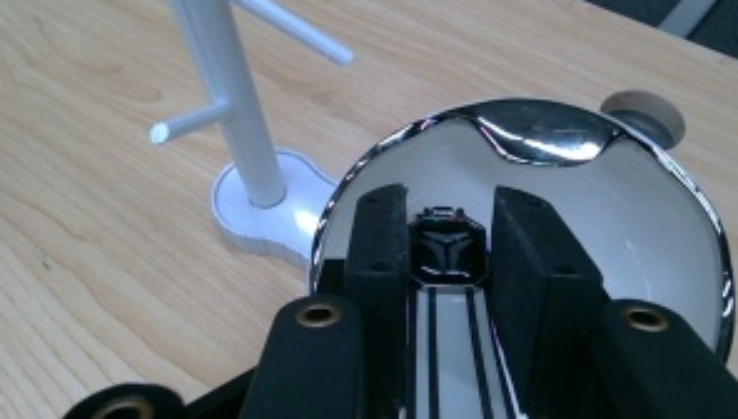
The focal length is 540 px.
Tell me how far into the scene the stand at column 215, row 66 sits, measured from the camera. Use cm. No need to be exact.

21 cm

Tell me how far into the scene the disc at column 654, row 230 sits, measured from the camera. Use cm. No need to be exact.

18 cm

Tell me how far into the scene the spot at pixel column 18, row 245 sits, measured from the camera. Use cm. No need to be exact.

30 cm

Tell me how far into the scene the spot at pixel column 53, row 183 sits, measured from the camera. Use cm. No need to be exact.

32 cm

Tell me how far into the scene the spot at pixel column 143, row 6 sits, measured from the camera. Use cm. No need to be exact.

41 cm

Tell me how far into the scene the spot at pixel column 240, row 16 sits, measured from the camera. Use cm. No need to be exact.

39 cm

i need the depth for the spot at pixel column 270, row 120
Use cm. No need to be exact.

34 cm

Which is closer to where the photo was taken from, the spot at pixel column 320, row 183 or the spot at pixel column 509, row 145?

the spot at pixel column 509, row 145

